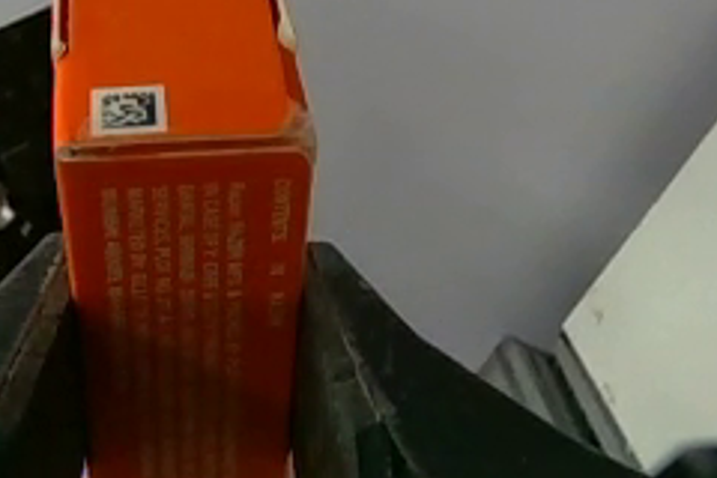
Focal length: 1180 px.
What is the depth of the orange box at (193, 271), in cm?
11.1
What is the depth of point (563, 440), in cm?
7.5
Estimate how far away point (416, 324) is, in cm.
87.0
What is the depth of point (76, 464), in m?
0.117
